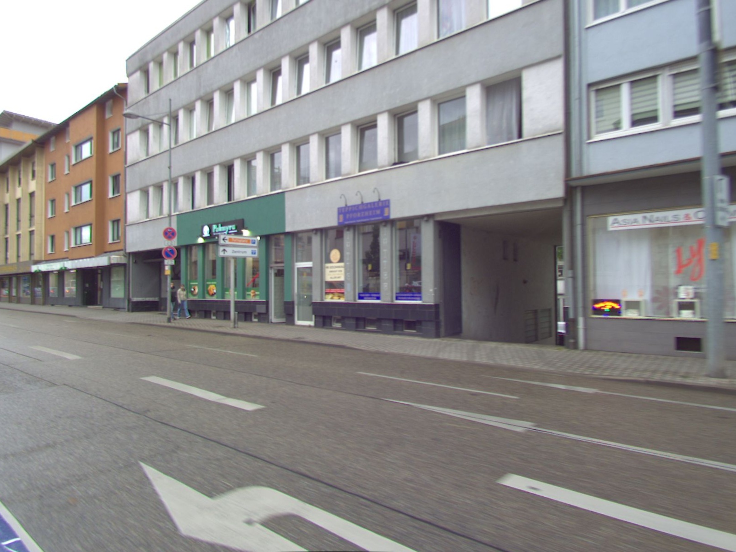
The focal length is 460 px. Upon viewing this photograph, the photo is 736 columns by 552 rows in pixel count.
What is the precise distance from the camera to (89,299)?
30755mm

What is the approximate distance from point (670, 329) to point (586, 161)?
163 inches

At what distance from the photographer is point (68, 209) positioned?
30.4 meters

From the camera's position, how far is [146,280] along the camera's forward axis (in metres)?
26.6

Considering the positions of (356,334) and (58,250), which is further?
(58,250)

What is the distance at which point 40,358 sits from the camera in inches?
362

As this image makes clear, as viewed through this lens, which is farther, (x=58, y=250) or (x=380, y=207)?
(x=58, y=250)

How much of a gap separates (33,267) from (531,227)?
36890mm

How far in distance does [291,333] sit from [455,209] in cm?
696

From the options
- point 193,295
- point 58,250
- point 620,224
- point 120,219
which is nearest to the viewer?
point 620,224

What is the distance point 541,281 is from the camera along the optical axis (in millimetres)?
21429

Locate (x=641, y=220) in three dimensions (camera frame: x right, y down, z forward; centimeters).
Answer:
(610, -122, 1073)

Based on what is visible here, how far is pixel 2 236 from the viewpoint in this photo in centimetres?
4279

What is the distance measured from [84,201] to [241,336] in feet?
73.7

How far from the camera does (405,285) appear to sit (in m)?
16.0

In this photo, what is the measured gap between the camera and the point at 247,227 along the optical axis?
18896mm

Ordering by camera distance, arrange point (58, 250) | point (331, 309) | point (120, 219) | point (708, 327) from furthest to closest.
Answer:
point (58, 250)
point (120, 219)
point (331, 309)
point (708, 327)

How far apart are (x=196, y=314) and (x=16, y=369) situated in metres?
14.5

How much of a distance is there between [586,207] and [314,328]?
962 centimetres

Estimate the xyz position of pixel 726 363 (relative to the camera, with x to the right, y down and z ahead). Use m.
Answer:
(6.15, 1.47, 8.34)

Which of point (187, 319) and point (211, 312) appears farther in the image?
point (187, 319)

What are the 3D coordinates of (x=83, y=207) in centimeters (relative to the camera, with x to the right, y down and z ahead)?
(-1869, -438, 2889)

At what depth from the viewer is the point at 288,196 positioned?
1739 centimetres
